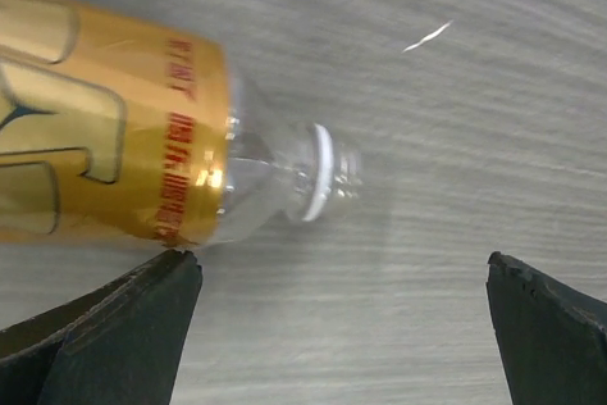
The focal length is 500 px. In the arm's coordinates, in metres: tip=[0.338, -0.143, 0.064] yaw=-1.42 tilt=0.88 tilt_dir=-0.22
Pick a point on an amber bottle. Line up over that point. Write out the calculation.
Amber bottle: pixel (95, 137)
Spot straight below the gripper: (290, 243)
Gap right in the image: about -0.064 m
Gap up in the image: about 0.034 m
Image right, in the arm's axes = (cos(yaw), sin(yaw)) = (cos(-1.42), sin(-1.42)) = (0.150, -0.989)
Image up, in the arm's axes = (-sin(yaw), cos(yaw)) = (0.989, 0.150)
Move = gap right * image right + gap up * image up = -0.064 * (0.150, -0.989) + 0.034 * (0.989, 0.150) = (0.024, 0.068) m
Target = tip + move = (0.338, -0.143) + (0.024, 0.068) = (0.362, -0.075) m
Distance to move = sqrt(0.024^2 + 0.068^2) = 0.072 m
Lined up before the move (within 0.02 m)? 0.072 >= 0.02, so no
